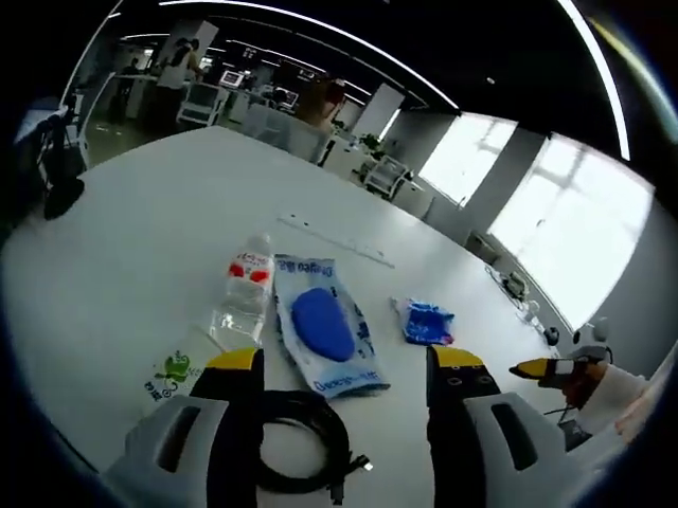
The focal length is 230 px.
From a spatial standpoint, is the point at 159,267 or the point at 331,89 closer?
the point at 159,267

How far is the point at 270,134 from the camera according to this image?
91.8 centimetres

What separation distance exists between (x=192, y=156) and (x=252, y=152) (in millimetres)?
264

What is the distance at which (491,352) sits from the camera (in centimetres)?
44.1

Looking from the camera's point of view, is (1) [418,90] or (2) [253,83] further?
(1) [418,90]

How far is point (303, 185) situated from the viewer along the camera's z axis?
25.75 inches

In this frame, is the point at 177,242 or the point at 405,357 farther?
the point at 405,357

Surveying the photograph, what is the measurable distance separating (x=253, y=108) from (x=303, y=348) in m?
1.078

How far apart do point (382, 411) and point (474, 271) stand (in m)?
0.978

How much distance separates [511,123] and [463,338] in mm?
3742

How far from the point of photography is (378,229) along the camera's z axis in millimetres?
682

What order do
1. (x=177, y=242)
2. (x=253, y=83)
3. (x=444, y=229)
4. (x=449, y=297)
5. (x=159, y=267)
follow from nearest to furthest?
(x=159, y=267) → (x=177, y=242) → (x=449, y=297) → (x=444, y=229) → (x=253, y=83)

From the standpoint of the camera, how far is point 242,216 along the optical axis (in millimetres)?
372

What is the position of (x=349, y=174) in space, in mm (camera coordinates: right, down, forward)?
(46, -1121, 3106)

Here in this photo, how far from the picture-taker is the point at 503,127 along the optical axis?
2.496 m

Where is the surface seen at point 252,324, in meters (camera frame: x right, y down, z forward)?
(-0.082, 0.064, 0.178)

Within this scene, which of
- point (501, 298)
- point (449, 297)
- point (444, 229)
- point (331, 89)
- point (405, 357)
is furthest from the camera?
point (331, 89)

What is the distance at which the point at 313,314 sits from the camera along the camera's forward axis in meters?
0.271

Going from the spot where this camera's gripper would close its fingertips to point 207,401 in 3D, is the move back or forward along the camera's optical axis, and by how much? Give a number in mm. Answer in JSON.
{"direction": "back", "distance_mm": 68}

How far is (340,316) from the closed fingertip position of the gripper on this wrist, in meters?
0.176

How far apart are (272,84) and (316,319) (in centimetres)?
340.0

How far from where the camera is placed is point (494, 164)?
2546 mm

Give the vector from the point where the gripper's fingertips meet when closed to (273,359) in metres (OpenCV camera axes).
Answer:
(-0.073, 0.062, 0.081)

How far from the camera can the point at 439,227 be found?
148.0cm

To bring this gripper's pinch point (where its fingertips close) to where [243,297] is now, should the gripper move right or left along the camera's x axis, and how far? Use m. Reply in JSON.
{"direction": "left", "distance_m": 0.092}

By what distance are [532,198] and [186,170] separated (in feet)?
9.988

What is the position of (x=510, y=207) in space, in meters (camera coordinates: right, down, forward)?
(2.057, -0.547, 2.217)
